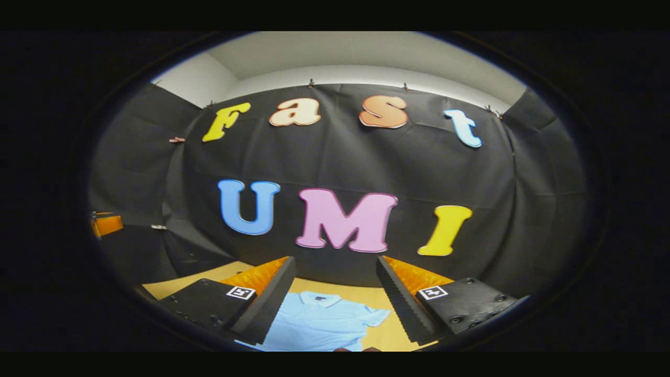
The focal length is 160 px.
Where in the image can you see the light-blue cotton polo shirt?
(320, 326)

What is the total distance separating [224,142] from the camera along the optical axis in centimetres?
59.8

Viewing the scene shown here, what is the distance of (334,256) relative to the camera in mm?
623

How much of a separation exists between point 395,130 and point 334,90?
33.1 cm

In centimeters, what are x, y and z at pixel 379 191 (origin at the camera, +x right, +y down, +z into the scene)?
(15.6, -3.9, 55.1)

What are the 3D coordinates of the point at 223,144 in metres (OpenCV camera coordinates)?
(-0.580, -0.330, 0.600)

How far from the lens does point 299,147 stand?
0.557 m

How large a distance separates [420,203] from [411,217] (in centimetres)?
6.5

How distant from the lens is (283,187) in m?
0.592

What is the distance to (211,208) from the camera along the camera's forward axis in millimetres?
637

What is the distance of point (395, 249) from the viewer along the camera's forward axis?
579 mm

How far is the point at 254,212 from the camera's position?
0.636m

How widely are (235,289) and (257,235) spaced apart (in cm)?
67.8

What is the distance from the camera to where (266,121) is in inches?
22.11

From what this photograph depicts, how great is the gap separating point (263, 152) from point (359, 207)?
46.3 cm
